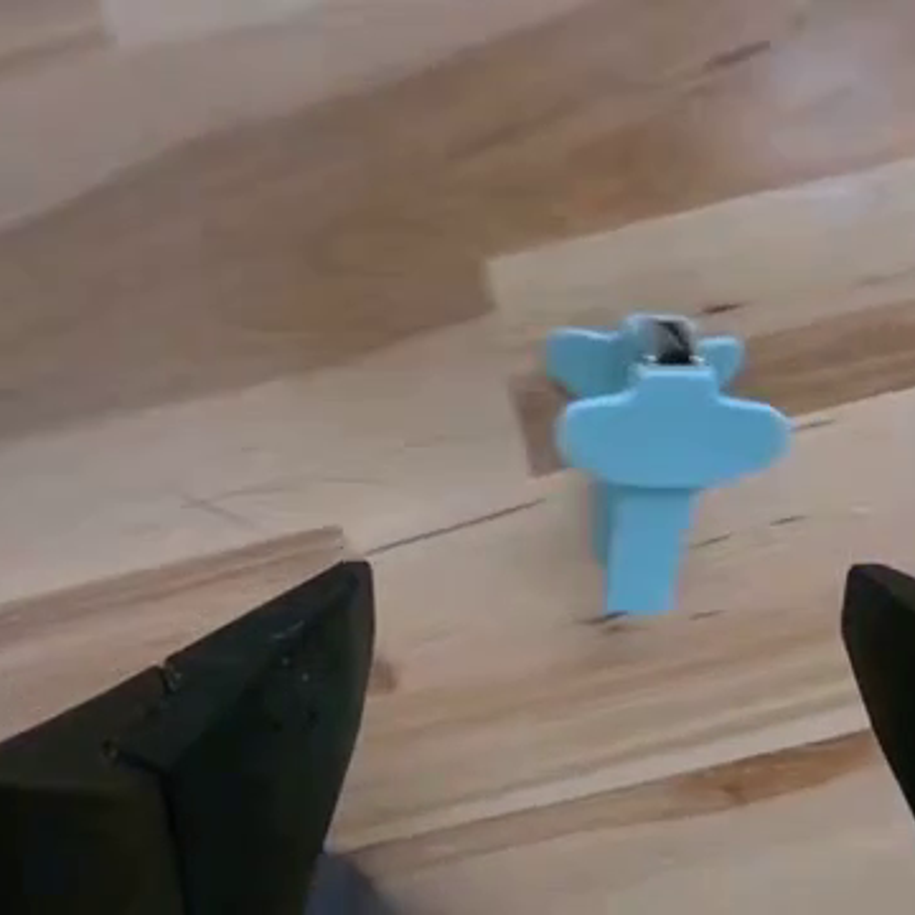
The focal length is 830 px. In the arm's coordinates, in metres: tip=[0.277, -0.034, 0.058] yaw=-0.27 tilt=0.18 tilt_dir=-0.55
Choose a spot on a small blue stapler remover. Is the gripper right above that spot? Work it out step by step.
Small blue stapler remover: at (651, 453)
Going straight down, the gripper lands at: (532, 448)
Gap right in the image: about 0.015 m
Gap up in the image: about 0.009 m
Image right, in the arm's axes = (cos(yaw), sin(yaw)) = (cos(-0.27), sin(-0.27)) = (0.964, -0.267)
Image up, in the arm's axes = (-sin(yaw), cos(yaw)) = (0.267, 0.964)
Move = gap right * image right + gap up * image up = 0.015 * (0.964, -0.267) + 0.009 * (0.267, 0.964) = (0.017, 0.005) m
Target = tip + move = (0.277, -0.034) + (0.017, 0.005) = (0.294, -0.029) m
Length of the move = sqrt(0.017^2 + 0.005^2) = 0.018 m
Lined up (within 0.02 m)? 0.018 < 0.02, so yes
